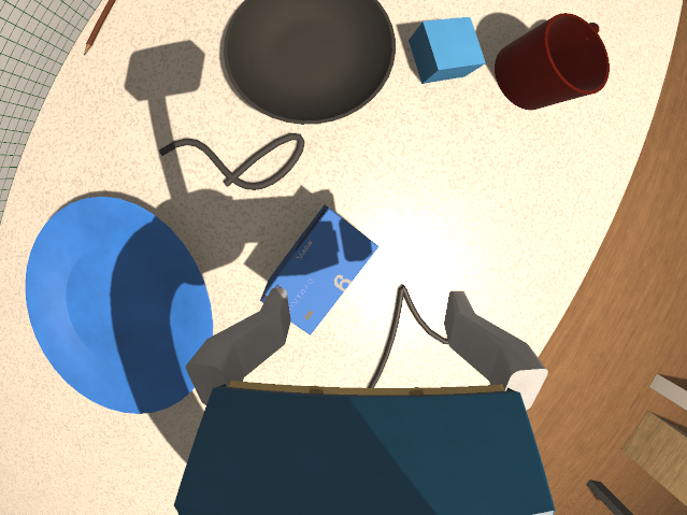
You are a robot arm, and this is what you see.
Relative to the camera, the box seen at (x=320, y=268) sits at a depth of 26.5cm.
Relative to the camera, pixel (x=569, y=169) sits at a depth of 33.8cm.
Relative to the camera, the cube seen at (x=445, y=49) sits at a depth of 26.2cm.
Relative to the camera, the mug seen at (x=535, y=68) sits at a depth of 25.0cm.
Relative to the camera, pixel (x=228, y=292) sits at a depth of 32.6cm.
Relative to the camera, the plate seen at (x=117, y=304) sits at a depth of 31.3cm.
